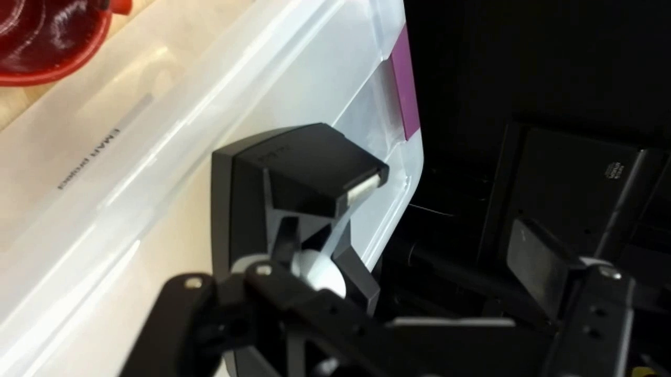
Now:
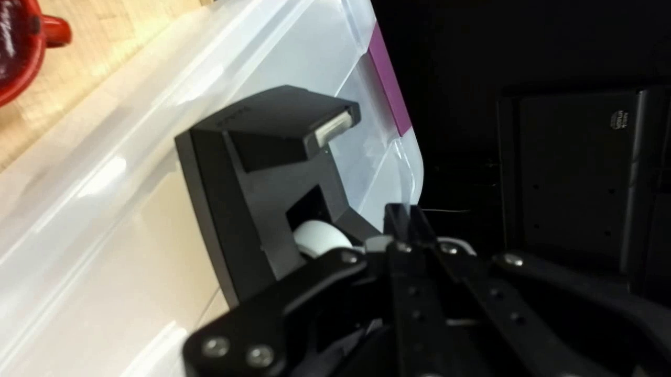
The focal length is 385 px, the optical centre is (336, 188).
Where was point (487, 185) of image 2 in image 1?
[477, 197]
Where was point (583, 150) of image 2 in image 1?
[574, 189]
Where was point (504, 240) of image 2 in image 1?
[477, 251]
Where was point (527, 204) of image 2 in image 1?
[508, 225]
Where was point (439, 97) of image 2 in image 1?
[453, 105]
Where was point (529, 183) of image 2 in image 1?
[516, 205]
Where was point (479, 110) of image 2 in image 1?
[489, 127]
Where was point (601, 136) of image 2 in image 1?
[593, 181]
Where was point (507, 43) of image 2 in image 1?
[532, 71]
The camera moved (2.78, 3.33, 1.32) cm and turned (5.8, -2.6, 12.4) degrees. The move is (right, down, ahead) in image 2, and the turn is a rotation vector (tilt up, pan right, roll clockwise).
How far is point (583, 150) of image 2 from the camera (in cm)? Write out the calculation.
Same point in image 1: (574, 189)
Lens distortion: small
With the camera's turn undone = (574, 189) rotated by (-5.8, 2.6, -12.4) degrees = (597, 174)
Parallax in y = 174 - 150 = 24 px
Pixels from centre = 174 - 188 = -14 px
Depth = (focal length · move down - pixels from centre · move ahead) / parallax = (385 · 3.33 - (-14) · 1.32) / 24 = (1282.05 - (-18.48)) / 24 = 1300.53 / 24 = 54.2 cm
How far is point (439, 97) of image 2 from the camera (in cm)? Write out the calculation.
Same point in image 1: (453, 105)
Lens distortion: small
With the camera's turn undone = (453, 105) rotated by (-5.8, 2.6, -12.4) degrees = (453, 119)
Parallax in y = 119 - 97 = 22 px
Pixels from centre = 119 - 188 = -69 px
Depth = (focal length · move down - pixels from centre · move ahead) / parallax = (385 · 3.33 - (-69) · 1.32) / 22 = (1282.05 - (-91.08)) / 22 = 1373.13 / 22 = 62.4 cm
